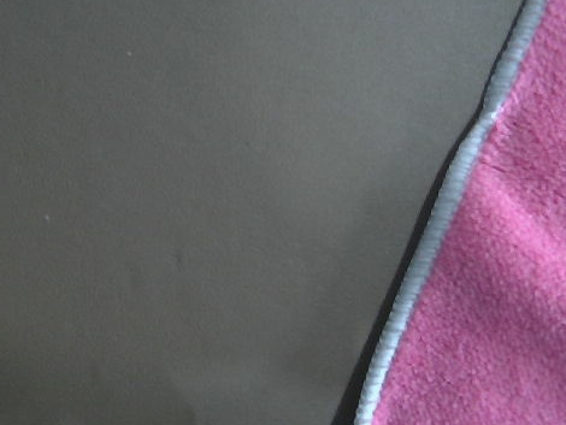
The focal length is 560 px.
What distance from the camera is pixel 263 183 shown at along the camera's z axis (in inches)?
6.54

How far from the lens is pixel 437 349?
169 millimetres

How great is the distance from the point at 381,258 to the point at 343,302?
0.69 inches

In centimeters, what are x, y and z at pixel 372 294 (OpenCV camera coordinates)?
(2.7, 2.5, 16.9)

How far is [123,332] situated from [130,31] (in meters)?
0.087

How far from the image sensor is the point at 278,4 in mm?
165

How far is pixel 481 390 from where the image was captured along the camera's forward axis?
0.169m

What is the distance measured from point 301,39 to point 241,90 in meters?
0.024

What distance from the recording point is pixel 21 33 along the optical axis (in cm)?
16.1

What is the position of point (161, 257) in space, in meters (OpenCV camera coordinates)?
(-0.035, 0.013, 0.165)

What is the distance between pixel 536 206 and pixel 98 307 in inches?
5.28

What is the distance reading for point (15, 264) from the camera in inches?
6.38

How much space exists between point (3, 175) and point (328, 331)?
0.342 ft

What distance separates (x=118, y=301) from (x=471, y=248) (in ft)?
0.345

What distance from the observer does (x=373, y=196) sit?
168 mm

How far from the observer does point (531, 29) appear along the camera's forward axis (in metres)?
0.170

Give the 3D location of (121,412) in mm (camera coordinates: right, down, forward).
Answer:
(-47, 58, 165)

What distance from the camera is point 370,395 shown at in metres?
0.167
